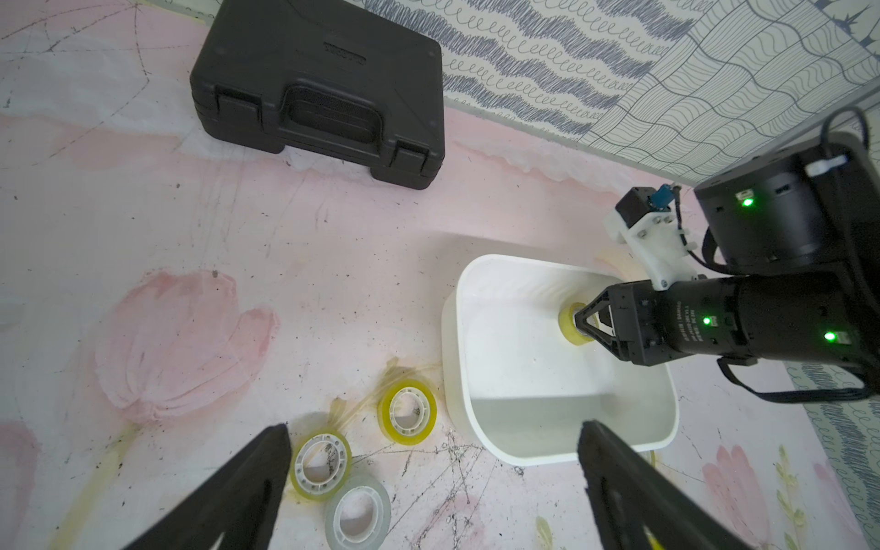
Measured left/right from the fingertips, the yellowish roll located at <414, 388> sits 0.02 metres left.
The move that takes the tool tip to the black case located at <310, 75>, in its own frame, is 0.12 metres left, 0.11 metres up and 0.28 metres forward.
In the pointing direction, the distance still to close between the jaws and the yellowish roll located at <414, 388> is 0.13 metres.
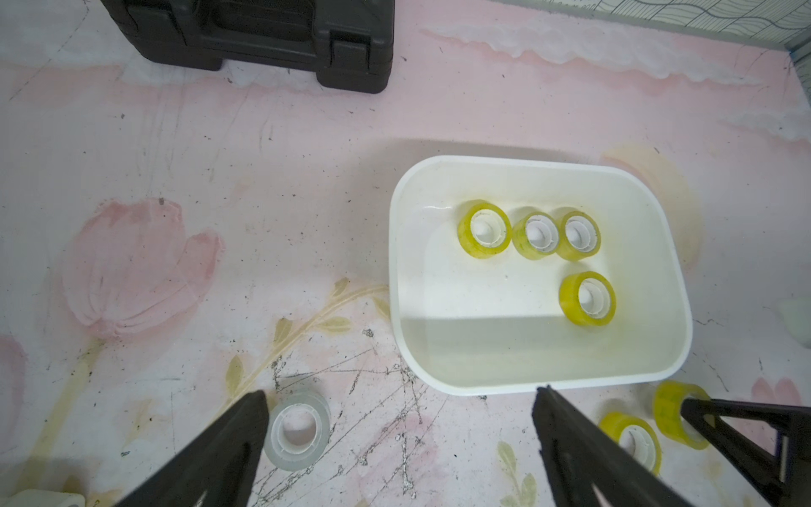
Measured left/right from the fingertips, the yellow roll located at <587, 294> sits 0.19 metres right.
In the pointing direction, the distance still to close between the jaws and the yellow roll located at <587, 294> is 0.17 metres.
